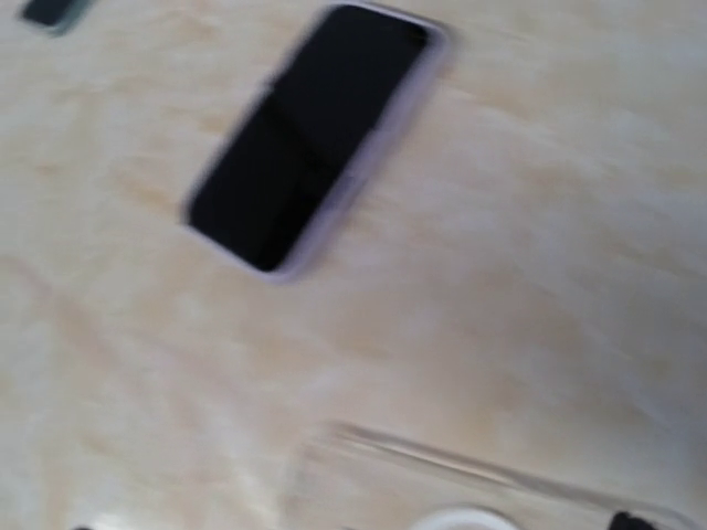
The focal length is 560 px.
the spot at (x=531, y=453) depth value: 20 cm
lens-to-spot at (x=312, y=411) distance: 23 cm
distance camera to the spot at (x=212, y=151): 29 cm
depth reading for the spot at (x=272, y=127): 27 cm
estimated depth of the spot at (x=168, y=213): 29 cm
